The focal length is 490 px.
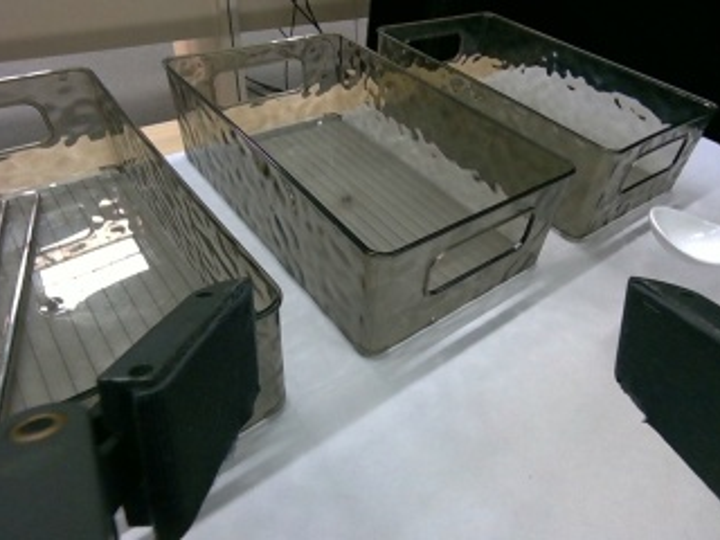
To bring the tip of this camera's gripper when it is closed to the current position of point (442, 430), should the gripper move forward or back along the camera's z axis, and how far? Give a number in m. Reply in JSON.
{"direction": "forward", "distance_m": 0.125}

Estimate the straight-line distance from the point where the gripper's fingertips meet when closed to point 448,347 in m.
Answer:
0.170

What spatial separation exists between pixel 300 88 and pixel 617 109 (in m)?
0.290

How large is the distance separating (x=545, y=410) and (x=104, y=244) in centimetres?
28.3

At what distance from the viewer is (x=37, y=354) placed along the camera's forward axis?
0.259m

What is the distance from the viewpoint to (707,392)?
0.067 m

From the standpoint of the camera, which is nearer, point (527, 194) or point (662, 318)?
point (662, 318)

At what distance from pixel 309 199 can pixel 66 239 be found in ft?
0.589

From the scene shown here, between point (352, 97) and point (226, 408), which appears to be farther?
point (352, 97)

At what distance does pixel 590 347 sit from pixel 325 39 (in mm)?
327

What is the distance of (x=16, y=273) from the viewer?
301mm

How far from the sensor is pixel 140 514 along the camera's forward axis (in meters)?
0.071

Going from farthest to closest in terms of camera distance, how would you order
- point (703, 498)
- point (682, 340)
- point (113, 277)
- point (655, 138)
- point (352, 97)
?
point (352, 97)
point (655, 138)
point (113, 277)
point (703, 498)
point (682, 340)

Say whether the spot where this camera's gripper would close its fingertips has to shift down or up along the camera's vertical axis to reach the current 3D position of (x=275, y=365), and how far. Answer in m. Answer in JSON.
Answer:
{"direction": "down", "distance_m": 0.034}

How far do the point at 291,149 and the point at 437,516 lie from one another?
12.33 inches

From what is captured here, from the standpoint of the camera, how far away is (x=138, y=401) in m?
0.065

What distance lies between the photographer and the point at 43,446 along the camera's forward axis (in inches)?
2.39

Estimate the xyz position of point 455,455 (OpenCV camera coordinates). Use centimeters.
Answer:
(4.5, 8.8, 22.8)

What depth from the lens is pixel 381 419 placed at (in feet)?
0.790

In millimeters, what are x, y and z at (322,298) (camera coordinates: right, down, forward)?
(-21, 16, 282)

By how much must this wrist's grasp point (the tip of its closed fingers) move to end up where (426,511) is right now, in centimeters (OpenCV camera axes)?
(1.0, 9.7, 9.7)

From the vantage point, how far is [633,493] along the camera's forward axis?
0.215 m

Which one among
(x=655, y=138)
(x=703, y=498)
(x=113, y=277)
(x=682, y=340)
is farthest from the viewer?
(x=655, y=138)

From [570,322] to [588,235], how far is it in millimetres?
93

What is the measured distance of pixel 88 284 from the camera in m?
0.296

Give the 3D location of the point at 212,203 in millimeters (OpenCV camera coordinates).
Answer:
(-106, -48, 363)

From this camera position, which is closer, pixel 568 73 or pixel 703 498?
pixel 703 498
